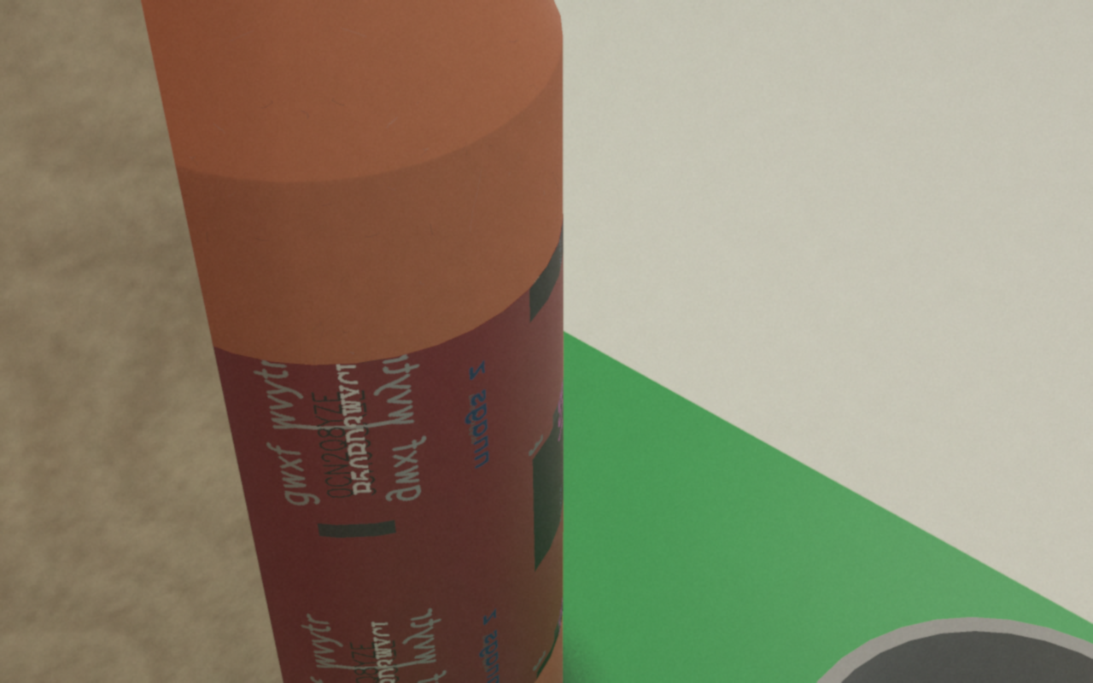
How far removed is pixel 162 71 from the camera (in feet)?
0.720

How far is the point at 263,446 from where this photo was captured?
0.259 metres

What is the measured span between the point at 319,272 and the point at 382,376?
0.078 ft

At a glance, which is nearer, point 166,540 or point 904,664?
point 166,540

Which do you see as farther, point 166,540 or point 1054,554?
point 1054,554

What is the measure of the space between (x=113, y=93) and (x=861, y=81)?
1.842 metres

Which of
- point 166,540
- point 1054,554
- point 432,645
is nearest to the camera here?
point 166,540

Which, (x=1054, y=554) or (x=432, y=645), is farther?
(x=1054, y=554)

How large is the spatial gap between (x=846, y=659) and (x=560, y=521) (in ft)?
0.232

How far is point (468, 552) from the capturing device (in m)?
0.285

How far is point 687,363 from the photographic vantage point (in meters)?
1.554

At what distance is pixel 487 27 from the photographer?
225mm

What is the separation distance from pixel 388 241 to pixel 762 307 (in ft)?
4.614

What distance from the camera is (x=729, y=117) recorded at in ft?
6.113

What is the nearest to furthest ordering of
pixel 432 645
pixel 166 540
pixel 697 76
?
pixel 166 540, pixel 432 645, pixel 697 76

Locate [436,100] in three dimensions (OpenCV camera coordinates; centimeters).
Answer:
(-1.6, -3.4, 22.1)

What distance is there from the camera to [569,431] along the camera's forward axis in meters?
0.440

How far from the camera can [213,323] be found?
9.58 inches

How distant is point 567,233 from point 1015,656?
144.0 centimetres

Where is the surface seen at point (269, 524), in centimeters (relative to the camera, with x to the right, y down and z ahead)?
(-4.9, 3.2, 27.4)

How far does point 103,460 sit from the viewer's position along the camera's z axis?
0.176m

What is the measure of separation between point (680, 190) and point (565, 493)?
1360mm

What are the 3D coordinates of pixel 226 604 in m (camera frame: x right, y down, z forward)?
(-0.041, 0.034, 0.203)
